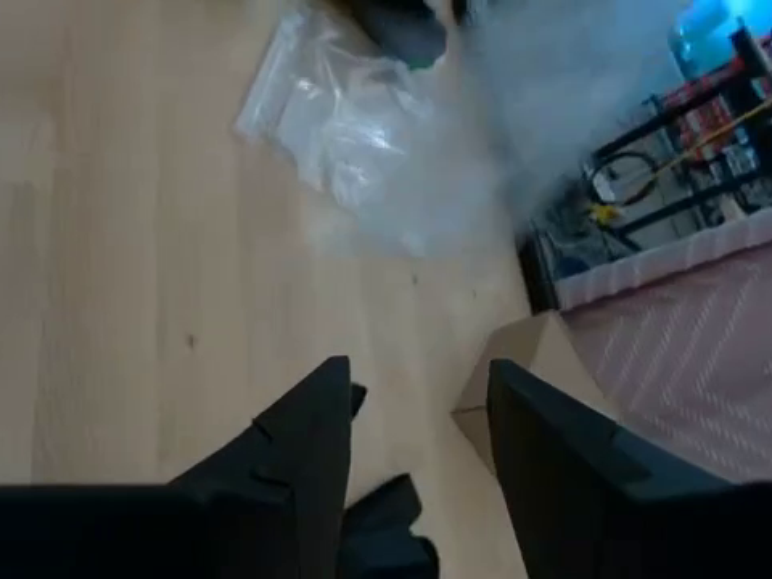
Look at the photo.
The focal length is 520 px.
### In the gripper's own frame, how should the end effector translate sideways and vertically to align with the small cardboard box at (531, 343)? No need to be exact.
0.10 m right / 0.10 m down.

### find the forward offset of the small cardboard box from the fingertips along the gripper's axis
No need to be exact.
About 0.23 m.

